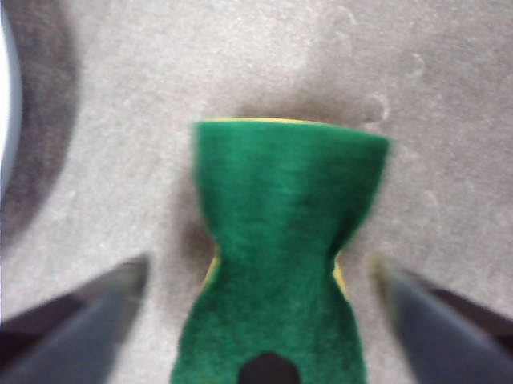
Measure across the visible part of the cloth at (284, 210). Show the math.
Physical size: about 7.6 cm
Opposite edges: (270, 353), (293, 121)
Apparent size = sqrt((293 - 270)^2 + (353 - 121)^2) = 233 px
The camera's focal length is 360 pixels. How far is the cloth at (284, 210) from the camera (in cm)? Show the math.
Depth = focal length * physical size / apparent size = 360 * 7.6 / 233 = 11.7 cm
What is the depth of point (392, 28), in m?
0.15
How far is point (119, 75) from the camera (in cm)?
15.7
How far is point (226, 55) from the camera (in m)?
0.16
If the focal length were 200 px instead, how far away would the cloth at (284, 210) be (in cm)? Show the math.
Depth = focal length * physical size / apparent size = 200 * 7.6 / 233 = 6.5 cm
